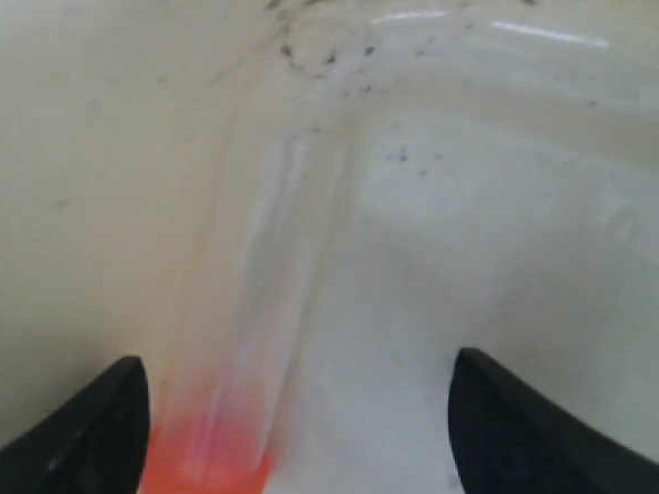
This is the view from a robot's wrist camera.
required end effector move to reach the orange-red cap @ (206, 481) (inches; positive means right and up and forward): (-0.9, -1.1, 0.2)
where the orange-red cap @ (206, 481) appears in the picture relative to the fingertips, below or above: below
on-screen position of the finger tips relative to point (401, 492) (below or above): above
